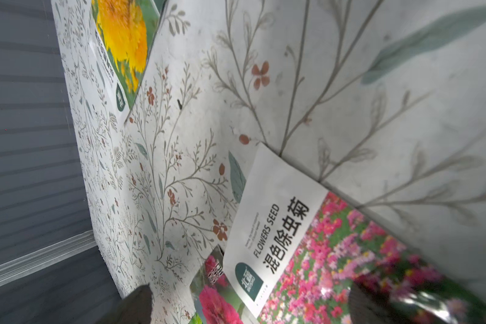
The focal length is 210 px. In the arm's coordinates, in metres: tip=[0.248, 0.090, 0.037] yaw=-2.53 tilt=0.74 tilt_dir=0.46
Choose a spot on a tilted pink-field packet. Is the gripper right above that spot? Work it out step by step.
Tilted pink-field packet: pixel (302, 270)
Where the gripper would land: (292, 259)
Error right in the image ≈ 0.007 m
Error up in the image ≈ -0.002 m
Image right, in the arm's axes = (cos(yaw), sin(yaw)) = (cos(-2.53), sin(-2.53)) = (-0.819, -0.574)
Image up, in the arm's axes = (-sin(yaw), cos(yaw)) = (0.574, -0.819)
Move = error right × image right + error up × image up = 0.007 × (-0.819, -0.574) + (-0.002) × (0.574, -0.819) = (-0.007, -0.002) m
New position = tip + move = (0.248, 0.090) + (-0.007, -0.002) = (0.241, 0.088) m
Distance to move = √((-0.007)² + (-0.002)²) = 0.007 m
Lined up (within 0.02 m)? 0.007 < 0.02, so yes
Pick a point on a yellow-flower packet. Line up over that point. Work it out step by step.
Yellow-flower packet: pixel (122, 47)
Where the gripper would land: (292, 259)
Error right in the image ≈ -0.197 m
Error up in the image ≈ 0.122 m
Image right, in the arm's axes = (cos(yaw), sin(yaw)) = (cos(-2.53), sin(-2.53)) = (-0.819, -0.574)
Image up, in the arm's axes = (-sin(yaw), cos(yaw)) = (0.574, -0.819)
Move = error right × image right + error up × image up = -0.197 × (-0.819, -0.574) + 0.122 × (0.574, -0.819) = (0.231, 0.013) m
New position = tip + move = (0.248, 0.090) + (0.231, 0.013) = (0.479, 0.103) m
Distance to move = √(0.231² + 0.013²) = 0.231 m
Already lined up (within 0.02 m)? 0.231 ≥ 0.02, so no
